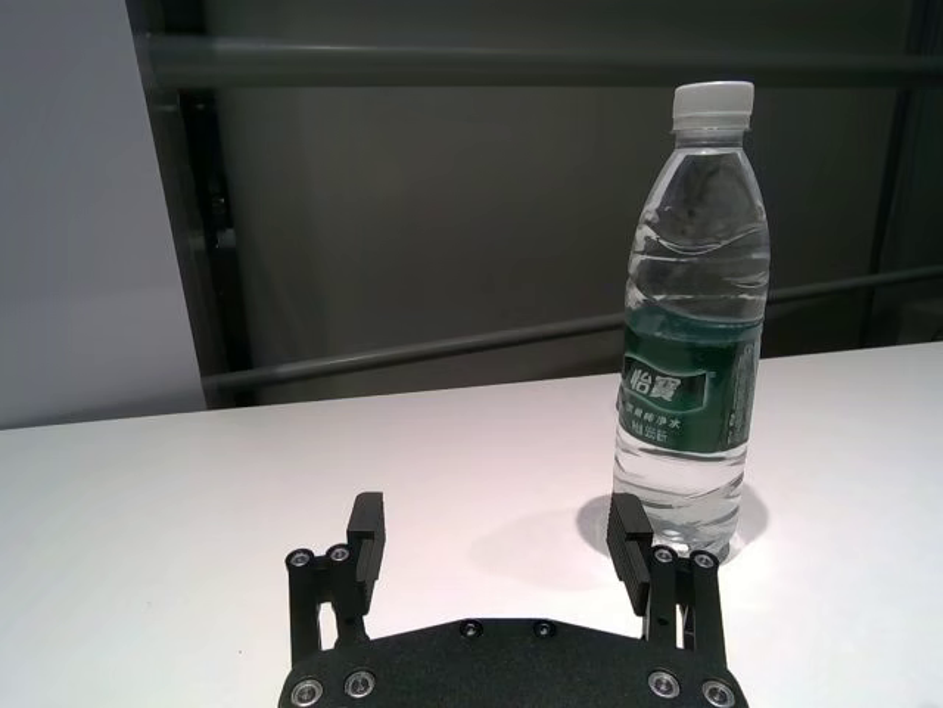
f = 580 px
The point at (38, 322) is 9 cm above the table.
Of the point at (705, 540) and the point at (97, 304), the point at (97, 304) is higher.
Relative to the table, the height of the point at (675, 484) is 5 cm.
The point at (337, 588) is 9 cm above the table.
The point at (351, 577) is 10 cm above the table.
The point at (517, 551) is 0 cm above the table.
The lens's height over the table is 19 cm.
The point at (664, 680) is 11 cm above the table.
